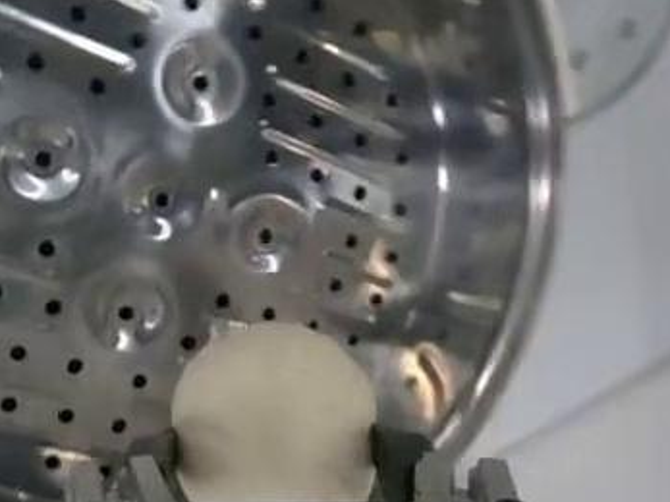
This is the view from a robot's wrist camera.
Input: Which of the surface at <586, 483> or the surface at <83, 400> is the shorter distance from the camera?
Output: The surface at <83, 400>
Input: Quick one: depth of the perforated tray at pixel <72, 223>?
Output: 25.5 centimeters
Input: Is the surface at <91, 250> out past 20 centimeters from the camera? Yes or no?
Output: Yes
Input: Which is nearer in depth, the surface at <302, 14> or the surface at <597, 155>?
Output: The surface at <302, 14>
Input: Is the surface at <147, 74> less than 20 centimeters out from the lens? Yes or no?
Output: No
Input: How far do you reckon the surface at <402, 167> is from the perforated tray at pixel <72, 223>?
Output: 15.9 centimeters
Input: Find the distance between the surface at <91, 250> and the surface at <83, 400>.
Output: 6.7 centimeters
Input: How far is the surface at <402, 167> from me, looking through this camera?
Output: 32.2 centimeters
